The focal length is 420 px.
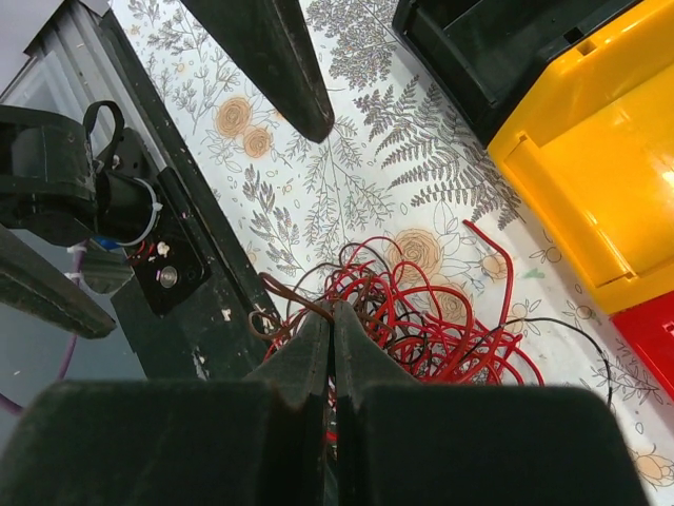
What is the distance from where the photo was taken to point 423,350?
0.275 meters

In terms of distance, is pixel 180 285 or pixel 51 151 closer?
pixel 51 151

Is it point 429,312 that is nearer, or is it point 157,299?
point 429,312

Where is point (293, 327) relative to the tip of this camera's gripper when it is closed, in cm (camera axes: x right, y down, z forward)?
(-3.3, 3.5, 17.5)

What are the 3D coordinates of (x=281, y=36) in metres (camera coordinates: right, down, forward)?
(-0.013, -0.053, 0.098)

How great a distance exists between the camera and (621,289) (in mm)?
209

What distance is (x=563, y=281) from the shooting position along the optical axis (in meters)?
0.259

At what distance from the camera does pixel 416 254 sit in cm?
29.8

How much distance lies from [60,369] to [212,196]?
240 millimetres

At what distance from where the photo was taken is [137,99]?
44.1cm

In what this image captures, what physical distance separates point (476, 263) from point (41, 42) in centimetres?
60.7

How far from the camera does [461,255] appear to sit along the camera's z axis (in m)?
0.285

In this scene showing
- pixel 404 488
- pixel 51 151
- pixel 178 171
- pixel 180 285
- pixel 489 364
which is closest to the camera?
pixel 404 488

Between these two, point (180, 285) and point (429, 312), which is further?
point (180, 285)

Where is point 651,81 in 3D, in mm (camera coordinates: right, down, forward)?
(194, -108, 253)

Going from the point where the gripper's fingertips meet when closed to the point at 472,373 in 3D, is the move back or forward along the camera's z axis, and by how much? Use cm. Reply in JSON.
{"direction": "forward", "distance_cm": 10.9}

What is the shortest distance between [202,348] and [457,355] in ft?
0.713

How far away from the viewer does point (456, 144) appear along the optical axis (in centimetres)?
29.7

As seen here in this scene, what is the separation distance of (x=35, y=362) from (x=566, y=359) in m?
0.500

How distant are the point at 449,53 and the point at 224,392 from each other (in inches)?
11.13

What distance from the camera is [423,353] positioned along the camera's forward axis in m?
0.275

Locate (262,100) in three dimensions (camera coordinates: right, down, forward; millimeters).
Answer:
(-67, -141, 372)

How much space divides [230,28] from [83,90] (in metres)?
0.477

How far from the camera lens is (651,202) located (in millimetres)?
244

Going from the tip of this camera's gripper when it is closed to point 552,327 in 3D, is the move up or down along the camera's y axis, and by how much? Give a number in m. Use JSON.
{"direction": "down", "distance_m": 0.025}

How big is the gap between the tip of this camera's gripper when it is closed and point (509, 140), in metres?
0.162

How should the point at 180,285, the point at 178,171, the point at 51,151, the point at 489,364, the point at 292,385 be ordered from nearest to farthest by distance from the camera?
the point at 292,385, the point at 489,364, the point at 51,151, the point at 180,285, the point at 178,171
